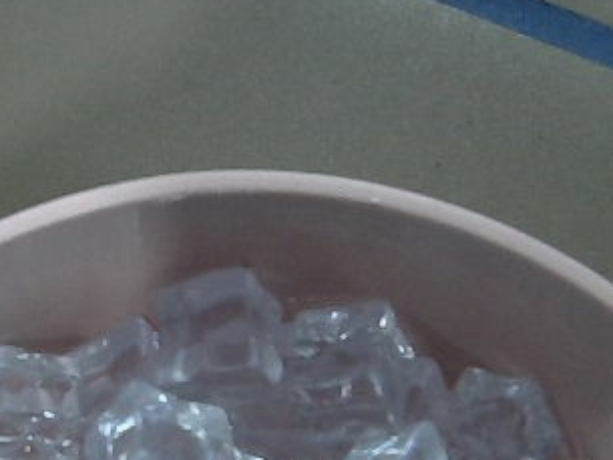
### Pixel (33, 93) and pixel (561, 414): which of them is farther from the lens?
Pixel (33, 93).

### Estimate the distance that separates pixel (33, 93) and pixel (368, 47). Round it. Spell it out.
Nine centimetres.

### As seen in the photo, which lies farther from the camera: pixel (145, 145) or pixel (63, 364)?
Pixel (145, 145).

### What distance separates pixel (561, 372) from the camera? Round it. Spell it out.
Eighteen centimetres.

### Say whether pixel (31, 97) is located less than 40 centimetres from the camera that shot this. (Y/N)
Y.

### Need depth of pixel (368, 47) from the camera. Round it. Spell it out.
Twenty-five centimetres.

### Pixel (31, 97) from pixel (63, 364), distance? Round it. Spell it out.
Eight centimetres.

